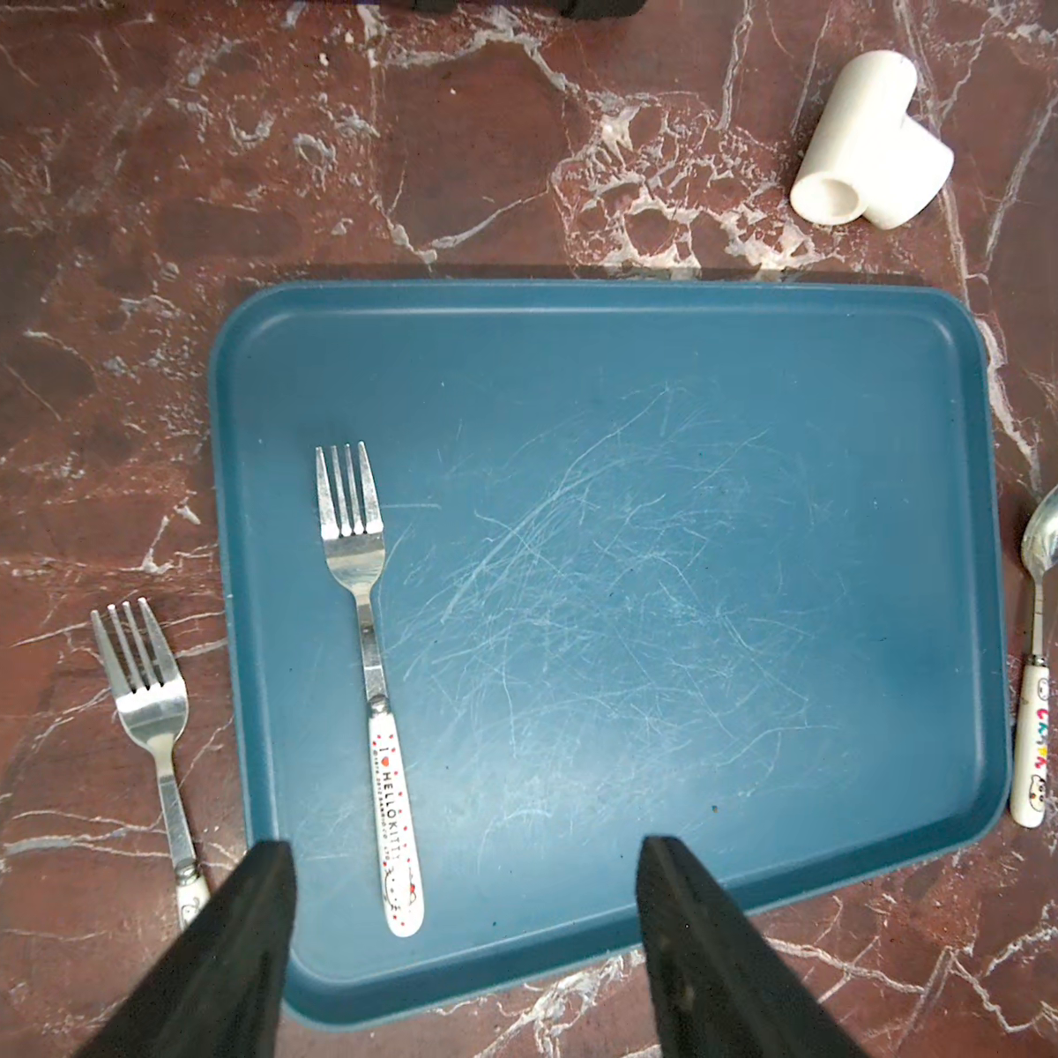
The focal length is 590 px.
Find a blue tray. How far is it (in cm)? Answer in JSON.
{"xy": [687, 600], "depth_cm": 27.1}
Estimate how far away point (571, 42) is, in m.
0.267
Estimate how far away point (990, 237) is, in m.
0.331
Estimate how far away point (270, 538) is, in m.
0.229
